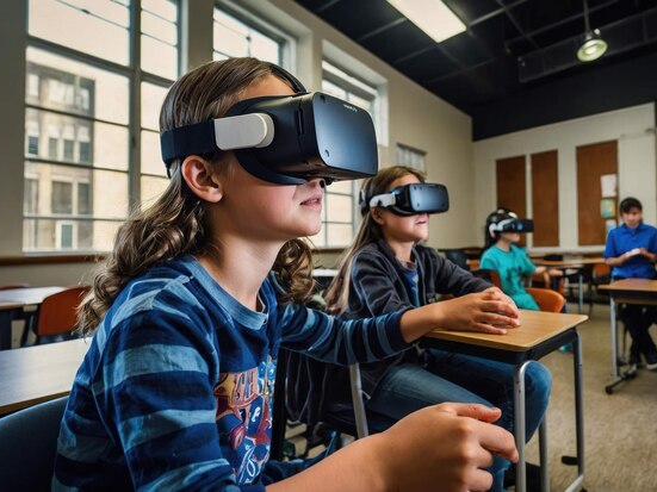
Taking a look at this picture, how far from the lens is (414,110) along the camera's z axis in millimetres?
7175

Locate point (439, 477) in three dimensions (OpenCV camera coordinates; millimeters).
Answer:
(123, 256, 434)

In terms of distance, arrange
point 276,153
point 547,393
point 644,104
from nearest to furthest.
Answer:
1. point 276,153
2. point 547,393
3. point 644,104

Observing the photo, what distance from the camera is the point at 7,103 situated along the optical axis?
310 cm

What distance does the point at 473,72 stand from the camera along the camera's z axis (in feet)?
21.8

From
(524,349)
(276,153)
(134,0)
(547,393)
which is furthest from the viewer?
(134,0)

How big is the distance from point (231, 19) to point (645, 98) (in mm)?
6521

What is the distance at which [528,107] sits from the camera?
7.59 meters

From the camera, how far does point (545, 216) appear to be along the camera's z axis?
7480mm

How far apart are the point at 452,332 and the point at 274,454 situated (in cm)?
65

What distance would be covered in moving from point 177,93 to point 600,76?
27.1ft

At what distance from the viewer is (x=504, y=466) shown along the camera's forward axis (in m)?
1.09

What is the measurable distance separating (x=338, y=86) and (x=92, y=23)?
11.1ft

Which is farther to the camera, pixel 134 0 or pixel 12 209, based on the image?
pixel 134 0

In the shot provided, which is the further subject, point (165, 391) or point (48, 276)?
point (48, 276)

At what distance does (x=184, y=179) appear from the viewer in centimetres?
65

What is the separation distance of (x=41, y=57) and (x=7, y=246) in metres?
1.58

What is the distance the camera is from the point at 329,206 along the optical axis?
19.9ft

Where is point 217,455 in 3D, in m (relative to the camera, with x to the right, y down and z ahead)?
(-0.12, 0.23, 0.44)

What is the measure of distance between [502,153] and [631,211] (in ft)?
16.2

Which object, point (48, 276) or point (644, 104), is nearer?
point (48, 276)

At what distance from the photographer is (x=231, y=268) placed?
2.15 ft

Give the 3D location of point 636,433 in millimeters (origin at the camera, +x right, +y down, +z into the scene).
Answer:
(1601, 974, 1996)
